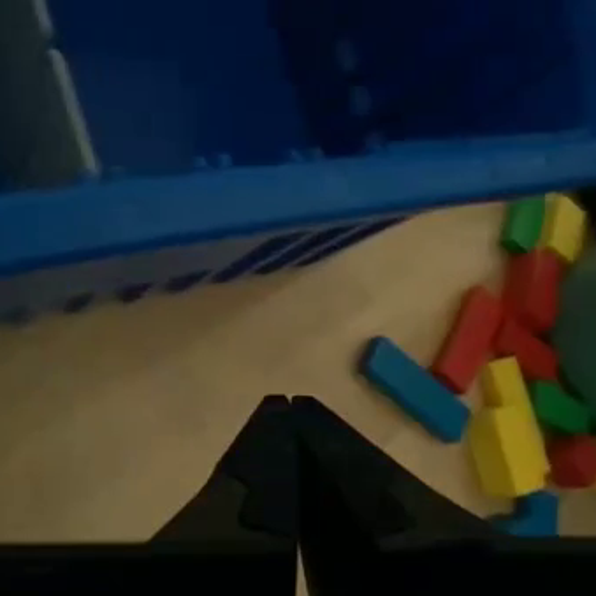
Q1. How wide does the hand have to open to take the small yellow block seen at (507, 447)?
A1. 0.049 m

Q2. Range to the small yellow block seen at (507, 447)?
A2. 0.373 m

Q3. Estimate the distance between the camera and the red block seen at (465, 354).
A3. 0.383 m

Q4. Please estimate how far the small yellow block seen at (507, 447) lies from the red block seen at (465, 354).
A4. 0.066 m

